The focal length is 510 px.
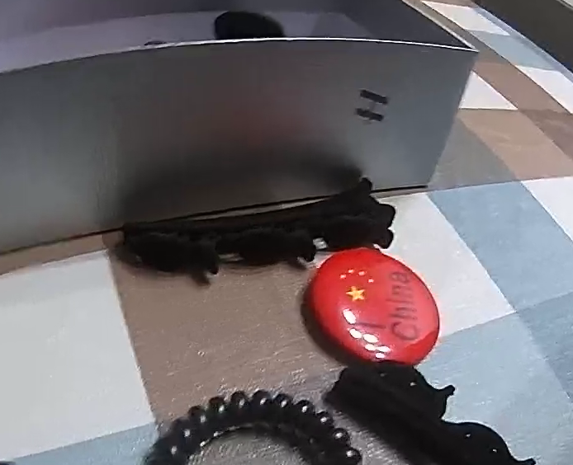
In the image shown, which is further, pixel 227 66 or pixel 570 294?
pixel 570 294

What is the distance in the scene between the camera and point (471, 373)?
146 mm

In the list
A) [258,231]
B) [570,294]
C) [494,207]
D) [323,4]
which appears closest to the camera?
[258,231]

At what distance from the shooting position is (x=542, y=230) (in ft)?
0.68

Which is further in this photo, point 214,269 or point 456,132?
point 456,132

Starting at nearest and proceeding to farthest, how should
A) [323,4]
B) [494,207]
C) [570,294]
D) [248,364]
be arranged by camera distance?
[248,364], [570,294], [494,207], [323,4]

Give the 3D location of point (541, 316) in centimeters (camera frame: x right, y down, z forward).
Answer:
(9.5, 2.6, 17.0)

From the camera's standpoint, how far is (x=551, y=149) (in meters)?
0.27

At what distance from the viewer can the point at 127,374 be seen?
0.416 feet

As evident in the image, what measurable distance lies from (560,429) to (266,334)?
0.10 meters

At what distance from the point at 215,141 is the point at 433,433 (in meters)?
0.10

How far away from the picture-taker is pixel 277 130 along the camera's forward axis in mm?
162

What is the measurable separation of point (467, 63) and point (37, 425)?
179mm

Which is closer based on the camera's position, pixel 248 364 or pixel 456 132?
pixel 248 364

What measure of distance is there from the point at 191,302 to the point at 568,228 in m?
0.18

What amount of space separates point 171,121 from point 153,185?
0.079ft

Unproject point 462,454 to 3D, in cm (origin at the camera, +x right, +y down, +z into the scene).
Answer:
(4.7, 5.5, 11.7)

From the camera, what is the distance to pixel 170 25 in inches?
8.45

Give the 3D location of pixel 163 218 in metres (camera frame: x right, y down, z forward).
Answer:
(-0.041, -0.005, 0.169)

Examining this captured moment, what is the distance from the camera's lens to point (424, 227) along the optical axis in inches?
7.52

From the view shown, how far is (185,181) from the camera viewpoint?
161mm

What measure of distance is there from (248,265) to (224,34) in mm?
110

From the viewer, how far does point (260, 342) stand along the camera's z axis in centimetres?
14.1
